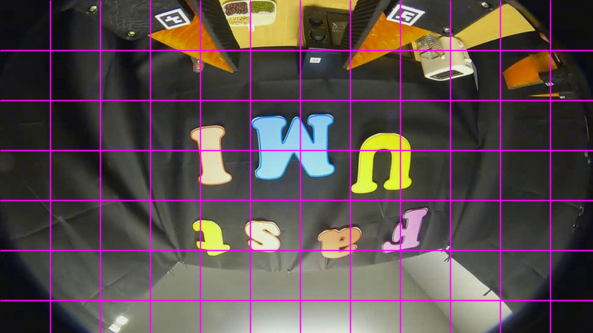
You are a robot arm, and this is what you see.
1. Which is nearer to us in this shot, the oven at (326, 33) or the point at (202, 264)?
the oven at (326, 33)
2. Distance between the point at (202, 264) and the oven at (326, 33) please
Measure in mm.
1428 mm
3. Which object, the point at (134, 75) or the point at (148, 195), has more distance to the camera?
the point at (148, 195)
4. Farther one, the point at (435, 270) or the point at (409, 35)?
the point at (435, 270)
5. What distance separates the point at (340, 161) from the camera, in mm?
847 mm
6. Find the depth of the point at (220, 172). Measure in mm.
847 mm
